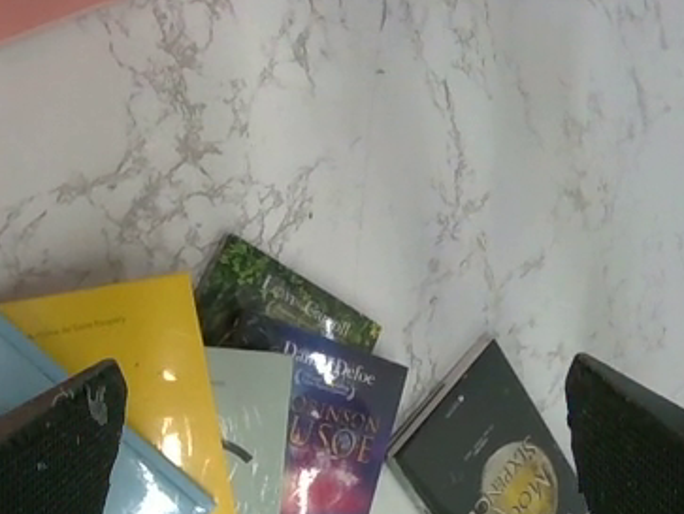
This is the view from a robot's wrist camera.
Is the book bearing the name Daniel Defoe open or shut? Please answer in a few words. It is shut.
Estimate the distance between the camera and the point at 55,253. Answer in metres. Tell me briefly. I'd say 0.473 m.
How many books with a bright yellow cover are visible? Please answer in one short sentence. There is one book with a bright yellow cover.
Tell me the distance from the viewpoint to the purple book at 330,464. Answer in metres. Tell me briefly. Maybe 0.542 m.
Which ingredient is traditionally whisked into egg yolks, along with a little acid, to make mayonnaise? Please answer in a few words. Oil
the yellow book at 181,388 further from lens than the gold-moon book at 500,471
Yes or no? no
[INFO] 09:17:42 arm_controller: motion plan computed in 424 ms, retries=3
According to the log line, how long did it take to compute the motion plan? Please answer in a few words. 424 ms
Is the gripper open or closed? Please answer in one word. Open
